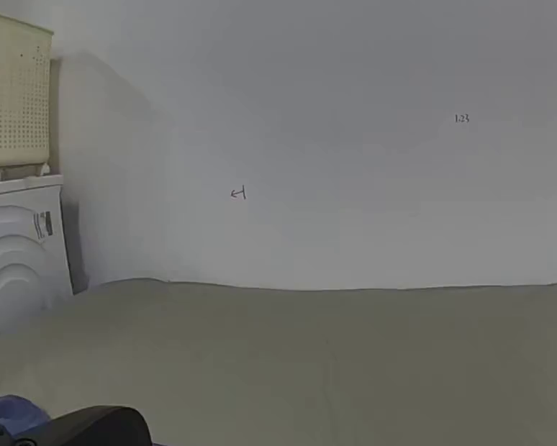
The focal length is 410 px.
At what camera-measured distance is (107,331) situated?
85.8 centimetres

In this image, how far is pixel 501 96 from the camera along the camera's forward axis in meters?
0.975

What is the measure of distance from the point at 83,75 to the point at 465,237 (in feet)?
4.537

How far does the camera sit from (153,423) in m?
0.519

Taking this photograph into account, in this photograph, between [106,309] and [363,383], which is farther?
[106,309]

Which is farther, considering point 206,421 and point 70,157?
point 70,157

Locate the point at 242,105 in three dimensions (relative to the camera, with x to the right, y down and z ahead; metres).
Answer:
(-0.114, -0.342, 1.177)

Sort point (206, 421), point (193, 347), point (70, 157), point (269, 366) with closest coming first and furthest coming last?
point (206, 421), point (269, 366), point (193, 347), point (70, 157)

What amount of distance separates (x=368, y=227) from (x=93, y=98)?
102.9cm

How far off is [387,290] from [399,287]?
0.101m

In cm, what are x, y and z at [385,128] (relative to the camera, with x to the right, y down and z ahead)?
(28.7, -26.3, 107.6)

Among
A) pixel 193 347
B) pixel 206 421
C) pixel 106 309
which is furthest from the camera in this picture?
pixel 106 309

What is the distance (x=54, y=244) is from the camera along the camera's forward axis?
121.5 centimetres

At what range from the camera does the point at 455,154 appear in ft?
3.387

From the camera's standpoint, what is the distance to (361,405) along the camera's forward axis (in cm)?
52.3

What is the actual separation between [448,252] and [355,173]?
1.144ft

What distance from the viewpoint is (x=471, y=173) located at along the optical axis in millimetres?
1027

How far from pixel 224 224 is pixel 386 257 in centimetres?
48.9

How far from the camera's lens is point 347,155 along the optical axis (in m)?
1.114

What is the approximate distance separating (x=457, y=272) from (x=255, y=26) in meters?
0.937

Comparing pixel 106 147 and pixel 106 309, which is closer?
pixel 106 309

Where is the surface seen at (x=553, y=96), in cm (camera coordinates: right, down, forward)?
(75.7, -37.1, 93.0)

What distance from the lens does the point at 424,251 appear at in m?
1.091
